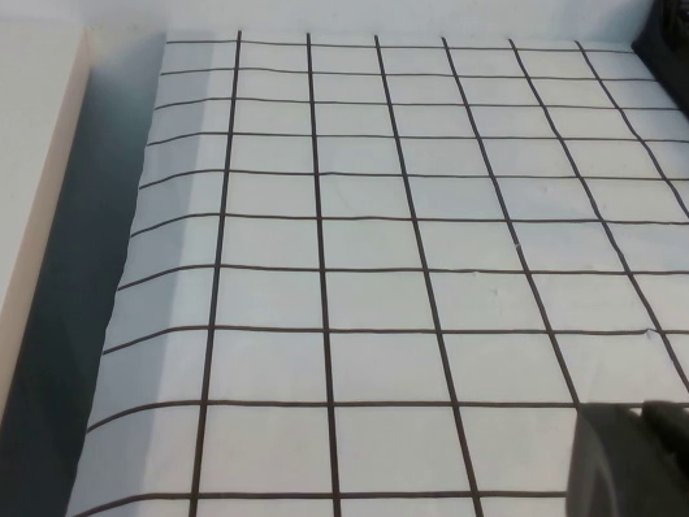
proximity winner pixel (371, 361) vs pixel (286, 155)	pixel (371, 361)
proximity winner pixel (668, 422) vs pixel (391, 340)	pixel (668, 422)
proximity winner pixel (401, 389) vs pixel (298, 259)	pixel (401, 389)
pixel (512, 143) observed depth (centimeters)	52
